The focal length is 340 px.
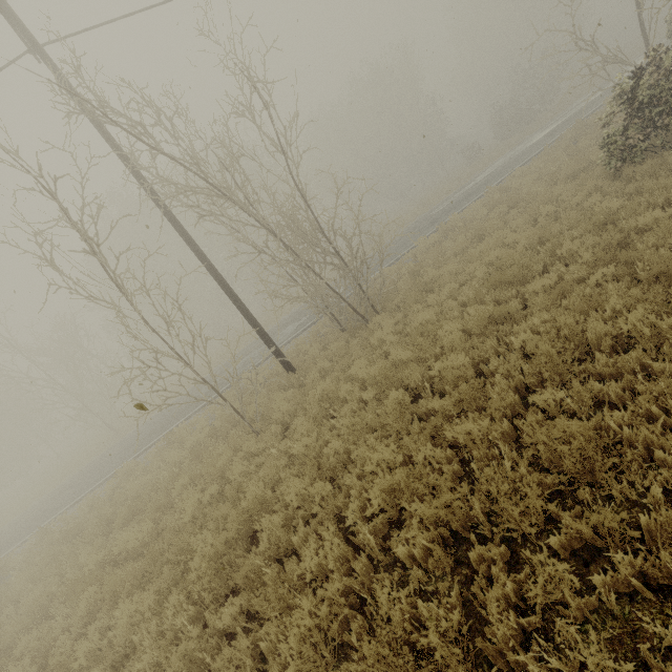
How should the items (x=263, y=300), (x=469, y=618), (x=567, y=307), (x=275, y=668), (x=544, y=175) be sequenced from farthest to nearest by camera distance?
(x=263, y=300) > (x=544, y=175) > (x=567, y=307) > (x=275, y=668) > (x=469, y=618)

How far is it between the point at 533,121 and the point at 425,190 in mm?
11830

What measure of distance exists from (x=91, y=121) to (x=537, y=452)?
1230 centimetres

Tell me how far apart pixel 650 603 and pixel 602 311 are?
4014 mm

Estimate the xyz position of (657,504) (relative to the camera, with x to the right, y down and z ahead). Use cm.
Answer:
(292, 153, 305)

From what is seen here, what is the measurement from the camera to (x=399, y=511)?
4.84 meters

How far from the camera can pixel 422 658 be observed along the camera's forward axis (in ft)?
10.7

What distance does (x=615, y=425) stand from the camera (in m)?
3.61

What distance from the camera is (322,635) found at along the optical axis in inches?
144

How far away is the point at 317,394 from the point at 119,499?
26.5 feet

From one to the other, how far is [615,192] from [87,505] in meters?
20.4

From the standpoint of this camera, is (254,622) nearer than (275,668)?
No

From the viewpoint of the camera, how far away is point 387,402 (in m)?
6.53

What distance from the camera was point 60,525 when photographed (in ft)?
46.2

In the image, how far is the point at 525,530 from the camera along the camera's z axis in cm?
353

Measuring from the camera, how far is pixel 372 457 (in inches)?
209

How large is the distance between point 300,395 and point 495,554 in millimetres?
6228

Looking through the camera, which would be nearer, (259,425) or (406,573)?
(406,573)

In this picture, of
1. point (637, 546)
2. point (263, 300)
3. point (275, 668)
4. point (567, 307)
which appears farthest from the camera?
point (263, 300)

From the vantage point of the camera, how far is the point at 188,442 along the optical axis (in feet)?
38.6

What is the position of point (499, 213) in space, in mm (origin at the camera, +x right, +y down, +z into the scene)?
(6370, -4773, 13109)

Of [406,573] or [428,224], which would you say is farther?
[428,224]
